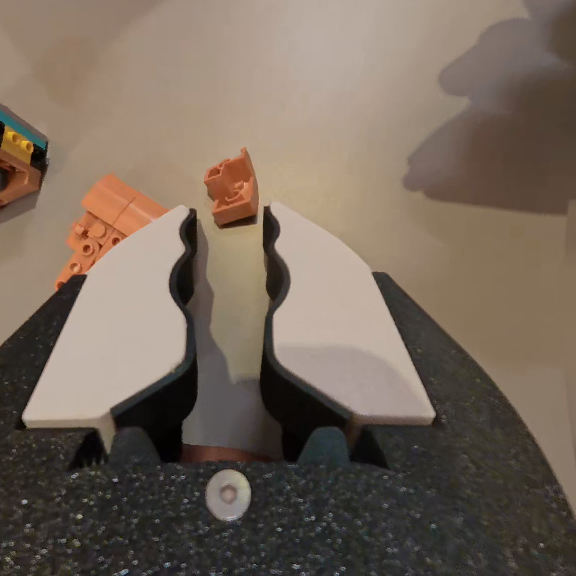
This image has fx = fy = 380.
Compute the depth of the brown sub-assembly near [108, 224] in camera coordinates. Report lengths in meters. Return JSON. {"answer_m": 0.129}
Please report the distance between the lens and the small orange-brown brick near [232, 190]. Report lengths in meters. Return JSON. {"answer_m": 0.138}
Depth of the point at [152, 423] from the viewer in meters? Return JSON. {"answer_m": 0.071}
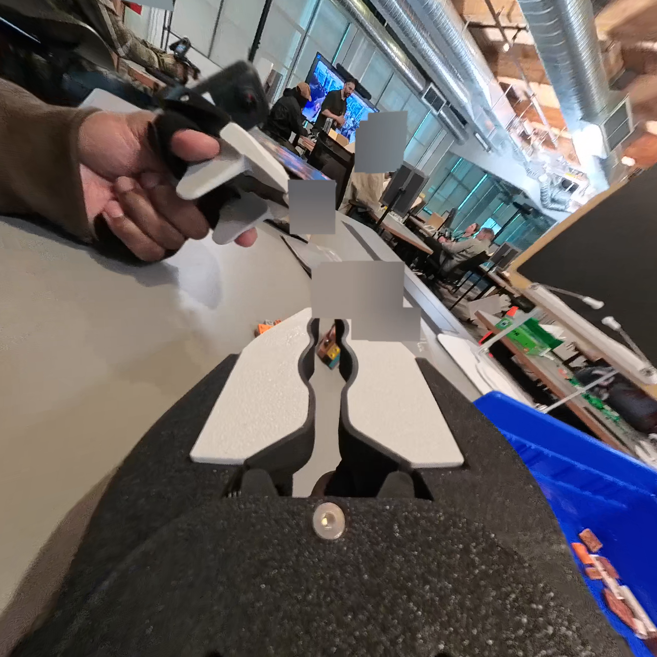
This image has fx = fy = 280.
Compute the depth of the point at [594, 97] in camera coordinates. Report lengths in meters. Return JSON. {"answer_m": 2.899}
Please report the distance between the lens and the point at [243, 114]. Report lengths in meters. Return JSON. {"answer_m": 0.254}
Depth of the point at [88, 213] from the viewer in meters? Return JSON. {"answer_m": 0.199}
